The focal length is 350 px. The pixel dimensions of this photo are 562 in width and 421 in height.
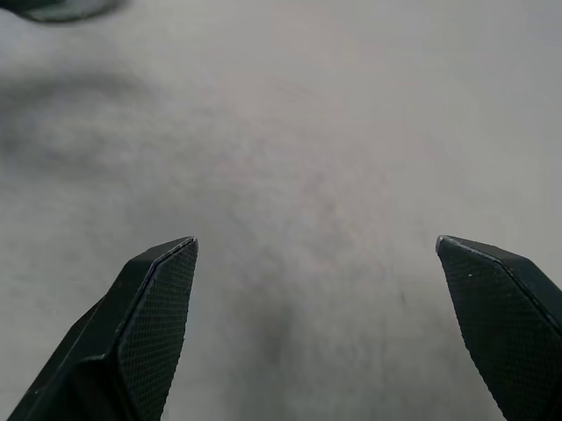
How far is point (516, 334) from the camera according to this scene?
0.219 feet

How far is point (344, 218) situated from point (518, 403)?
5.03 inches

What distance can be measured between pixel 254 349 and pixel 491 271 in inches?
3.82

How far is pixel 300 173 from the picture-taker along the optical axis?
208 mm

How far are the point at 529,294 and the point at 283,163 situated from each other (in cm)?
16.0

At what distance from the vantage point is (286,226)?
0.183m

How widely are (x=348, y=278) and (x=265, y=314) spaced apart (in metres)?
0.044

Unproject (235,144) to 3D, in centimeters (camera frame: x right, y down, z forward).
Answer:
(-2.6, -4.3, 22.1)

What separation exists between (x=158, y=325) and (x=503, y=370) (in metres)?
0.071

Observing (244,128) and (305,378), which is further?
(244,128)

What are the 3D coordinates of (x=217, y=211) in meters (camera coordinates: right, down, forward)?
(-0.032, 0.000, 0.186)

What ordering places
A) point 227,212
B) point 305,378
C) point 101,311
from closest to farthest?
point 101,311 < point 305,378 < point 227,212

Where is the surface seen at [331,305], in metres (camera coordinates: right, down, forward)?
(0.025, 0.043, 0.158)

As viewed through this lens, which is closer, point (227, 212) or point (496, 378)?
point (496, 378)

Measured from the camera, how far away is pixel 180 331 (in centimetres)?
8.6

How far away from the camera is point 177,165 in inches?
8.11

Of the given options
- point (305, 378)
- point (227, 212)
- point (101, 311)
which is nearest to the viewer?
point (101, 311)

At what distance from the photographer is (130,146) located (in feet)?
0.703

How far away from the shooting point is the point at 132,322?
0.062m

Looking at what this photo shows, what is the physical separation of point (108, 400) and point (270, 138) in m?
0.188

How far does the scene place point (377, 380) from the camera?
0.138m

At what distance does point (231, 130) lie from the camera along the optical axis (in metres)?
0.229

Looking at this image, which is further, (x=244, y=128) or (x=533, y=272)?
(x=244, y=128)
